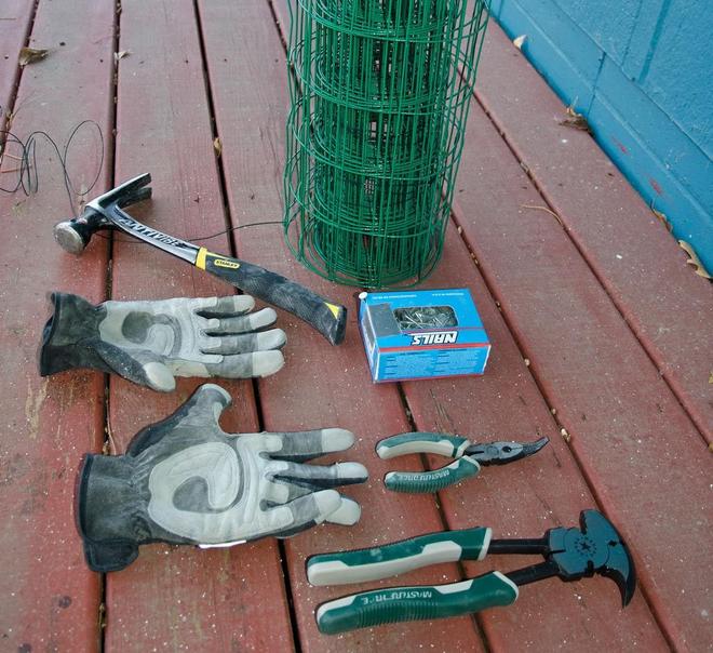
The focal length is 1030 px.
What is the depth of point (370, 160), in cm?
99.9
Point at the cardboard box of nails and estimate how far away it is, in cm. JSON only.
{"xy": [422, 334], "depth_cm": 95.5}
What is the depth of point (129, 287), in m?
1.07
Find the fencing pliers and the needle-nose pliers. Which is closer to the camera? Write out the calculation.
Fencing pliers: pixel (469, 591), depth: about 81.3 cm
Needle-nose pliers: pixel (449, 449), depth: about 91.2 cm
Depths: 81.3 < 91.2
Closer: fencing pliers
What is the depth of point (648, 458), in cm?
95.1
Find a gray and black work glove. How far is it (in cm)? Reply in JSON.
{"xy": [210, 485], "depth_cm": 87.6}
